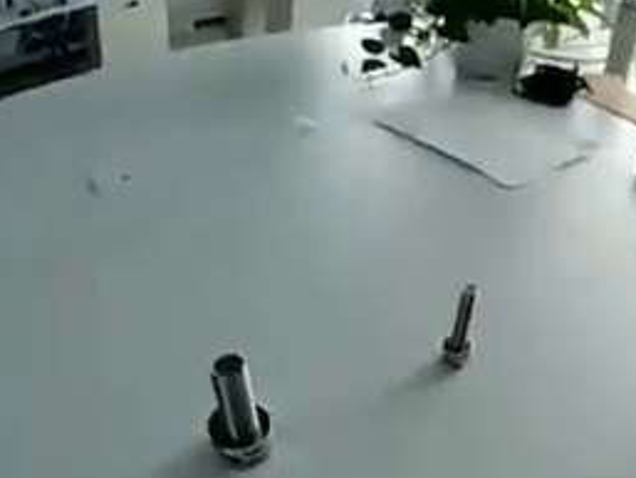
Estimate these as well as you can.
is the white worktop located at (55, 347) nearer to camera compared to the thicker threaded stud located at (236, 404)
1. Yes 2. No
2.
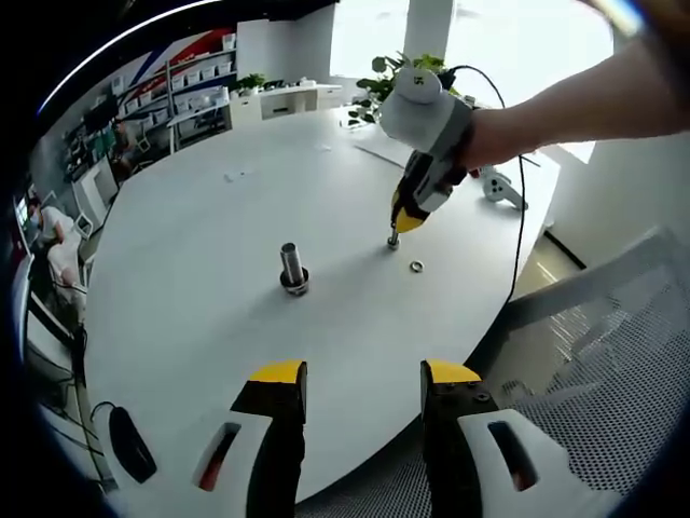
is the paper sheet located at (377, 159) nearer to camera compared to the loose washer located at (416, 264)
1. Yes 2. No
2.
